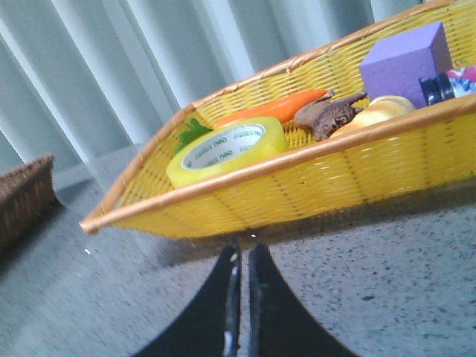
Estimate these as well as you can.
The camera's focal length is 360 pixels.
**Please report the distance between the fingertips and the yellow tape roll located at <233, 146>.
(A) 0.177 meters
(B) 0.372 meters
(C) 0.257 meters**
(C)

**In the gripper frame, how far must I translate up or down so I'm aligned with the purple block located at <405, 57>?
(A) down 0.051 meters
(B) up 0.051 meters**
(B)

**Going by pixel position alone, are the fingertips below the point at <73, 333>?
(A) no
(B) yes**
(A)

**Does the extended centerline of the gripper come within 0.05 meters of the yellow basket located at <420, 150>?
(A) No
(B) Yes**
(A)

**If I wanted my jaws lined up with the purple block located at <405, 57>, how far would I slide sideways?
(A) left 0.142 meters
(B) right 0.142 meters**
(B)

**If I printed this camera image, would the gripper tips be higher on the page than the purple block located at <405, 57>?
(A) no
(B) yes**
(A)

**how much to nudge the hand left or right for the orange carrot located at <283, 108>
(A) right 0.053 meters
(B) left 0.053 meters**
(A)

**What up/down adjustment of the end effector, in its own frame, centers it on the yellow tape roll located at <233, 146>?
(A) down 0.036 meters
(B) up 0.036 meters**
(A)

